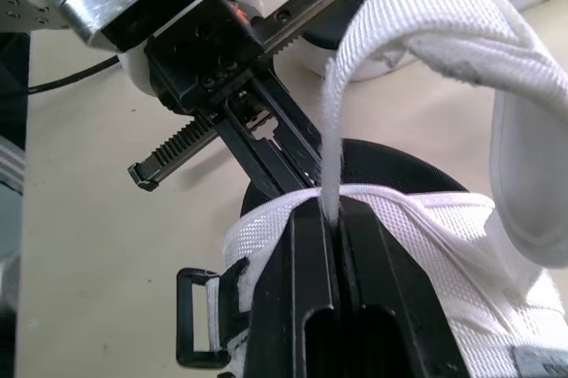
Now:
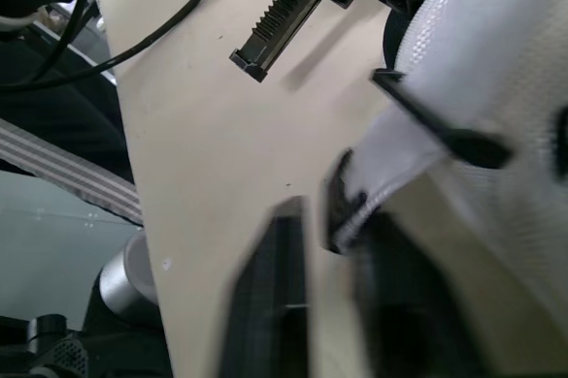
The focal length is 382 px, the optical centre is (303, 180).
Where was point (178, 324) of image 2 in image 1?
out of view
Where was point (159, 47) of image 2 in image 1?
[77, 93]
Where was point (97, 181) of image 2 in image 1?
out of view
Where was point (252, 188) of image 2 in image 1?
[123, 272]
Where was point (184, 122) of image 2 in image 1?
[82, 184]
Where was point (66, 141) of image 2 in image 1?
out of view
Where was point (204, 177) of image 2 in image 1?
[86, 247]
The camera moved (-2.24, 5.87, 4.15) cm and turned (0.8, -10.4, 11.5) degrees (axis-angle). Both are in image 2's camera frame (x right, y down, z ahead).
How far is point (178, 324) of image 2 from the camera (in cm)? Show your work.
Match in image 1: out of view, so can't triangulate
Estimated depth ≈ 15.0 cm
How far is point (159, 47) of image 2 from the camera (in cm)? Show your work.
Match in image 1: (77, 93)
Lens distortion: small
With the camera's turn undone = (77, 93) rotated by (-0.8, 10.4, -11.5) degrees = (152, 142)
Shift in y = 142 - 47 = 95 px
Pixels from centre = 142 - 180 = -38 px
Depth = (focal length · move down - pixels from centre · move ahead) / shift = (382 · 5.87 - (-38) · 4.15) / 95 = (2242.34 - (-157.7)) / 95 = 2400.04 / 95 = 25.3 cm
